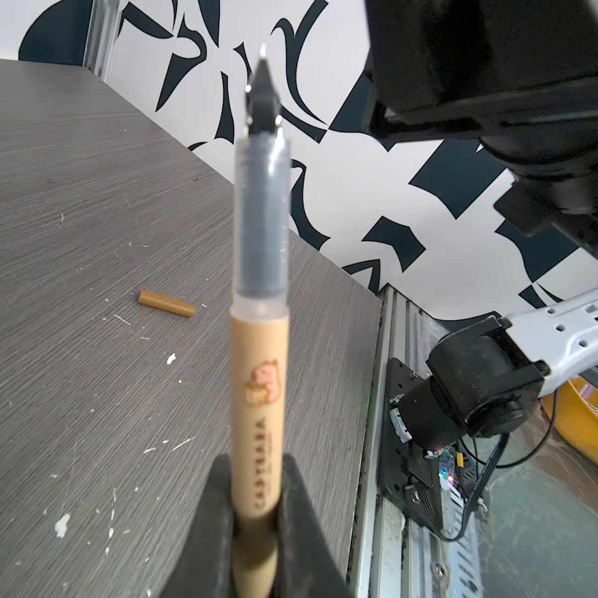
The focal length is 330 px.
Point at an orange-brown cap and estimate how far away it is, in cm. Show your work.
Location: (167, 304)
Edges: (138, 296), (196, 313)
Apparent size = sqrt((196 - 138)**2 + (313 - 296)**2) = 60 px
Actual size ~ 5.9 cm
Distance from the camera = focal length * actual size / apparent size = 330 * 5.9 / 60 = 32.5 cm
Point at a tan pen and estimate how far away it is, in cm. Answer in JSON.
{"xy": [260, 363], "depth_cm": 6.2}
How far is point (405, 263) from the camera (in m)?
0.63
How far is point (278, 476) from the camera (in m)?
0.07
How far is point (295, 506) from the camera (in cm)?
7.3
